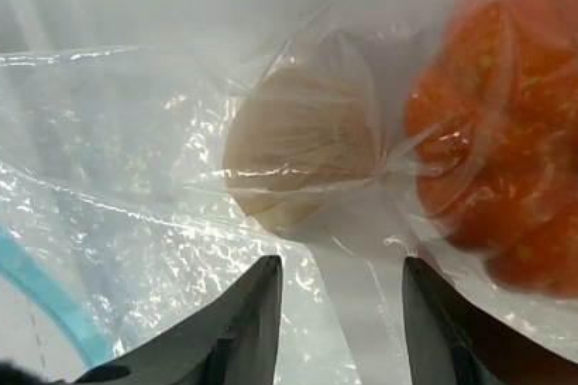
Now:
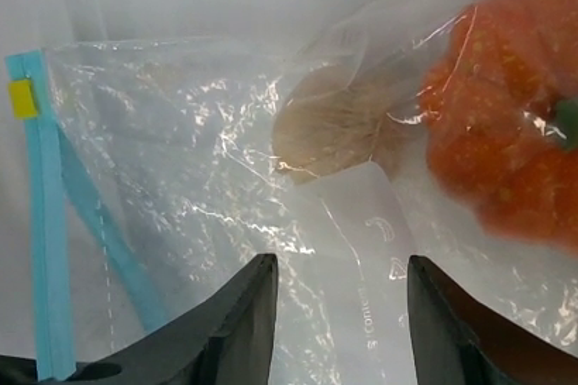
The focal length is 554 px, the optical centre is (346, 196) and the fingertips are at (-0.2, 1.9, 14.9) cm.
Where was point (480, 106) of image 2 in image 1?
[490, 142]
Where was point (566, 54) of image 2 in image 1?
out of view
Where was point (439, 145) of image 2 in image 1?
[435, 189]
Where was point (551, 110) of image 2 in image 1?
out of view
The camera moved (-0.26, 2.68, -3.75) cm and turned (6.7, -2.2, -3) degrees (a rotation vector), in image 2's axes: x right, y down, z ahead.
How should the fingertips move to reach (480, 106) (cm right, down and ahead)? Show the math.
Same point in image 1: (490, 142)
Lens distortion: small
Without the rotation = (490, 142) rotated by (-6.7, 2.2, 3) degrees = (513, 215)
Disparity in y = 215 - 106 = 109 px
Pixels from centre = 215 - 196 = 19 px
Depth = (focal length * move down - pixels from centre * move ahead) / disparity = (554 * 2.68 - 19 * (-3.75)) / 109 = (1484.72 - (-71.25)) / 109 = 1555.97 / 109 = 14.3 cm
Right of the camera = (x - centre x) * depth / focal length = (480 - 346) * 14.3 / 554 = 3.5 cm
Down from the camera = (y - centre y) * depth / focal length = (106 - 196) * 14.3 / 554 = -2.3 cm
Offset = (right, down, depth) - fingertips = (3.5, -2.3, 14.3) - (-0.2, 1.9, 14.9) = (3.7, -4.2, -0.6) cm
Between the fingers? no
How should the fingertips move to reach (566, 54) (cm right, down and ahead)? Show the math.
Same point in image 1: out of view, so can't triangulate
Depth by eye: about 13.3 cm
Right of the camera = (x - centre x) * depth / focal length = (566 - 346) * 13.3 / 554 = 5.3 cm
Down from the camera = (y - centre y) * depth / focal length = (54 - 196) * 13.3 / 554 = -3.4 cm
Offset = (right, down, depth) - fingertips = (5.3, -3.4, 13.3) - (-0.2, 1.9, 14.9) = (5.5, -5.3, -1.6) cm
Between the fingers? no
